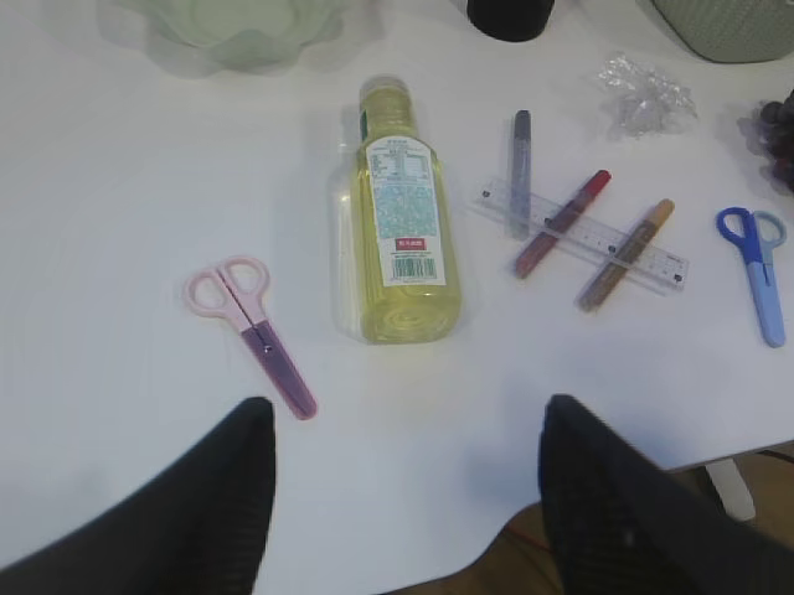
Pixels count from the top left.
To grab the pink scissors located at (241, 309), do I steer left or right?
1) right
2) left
2
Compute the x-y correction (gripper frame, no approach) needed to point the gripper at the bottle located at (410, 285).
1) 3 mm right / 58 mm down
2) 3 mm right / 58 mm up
1
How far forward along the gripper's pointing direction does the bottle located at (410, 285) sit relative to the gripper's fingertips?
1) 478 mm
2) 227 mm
2
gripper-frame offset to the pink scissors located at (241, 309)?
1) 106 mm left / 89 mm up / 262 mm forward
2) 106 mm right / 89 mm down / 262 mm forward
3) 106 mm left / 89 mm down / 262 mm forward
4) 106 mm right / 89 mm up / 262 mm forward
3
